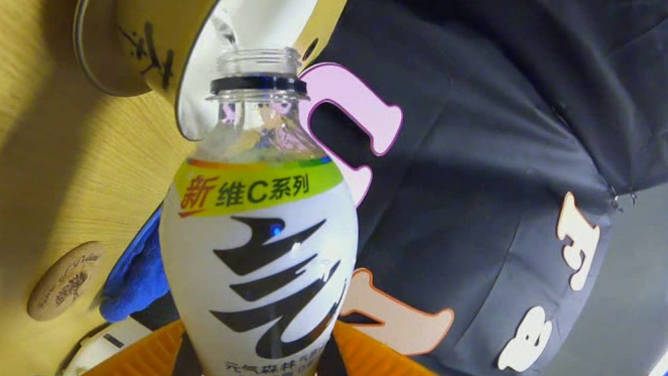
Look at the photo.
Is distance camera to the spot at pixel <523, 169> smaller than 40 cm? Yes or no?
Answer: No.
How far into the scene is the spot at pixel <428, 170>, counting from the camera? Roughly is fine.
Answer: Roughly 80 cm from the viewpoint.
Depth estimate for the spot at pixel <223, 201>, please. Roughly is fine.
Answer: The spot at pixel <223, 201> sits about 8 cm away.
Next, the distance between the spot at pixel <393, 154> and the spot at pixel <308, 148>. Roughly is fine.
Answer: 72 cm or so.
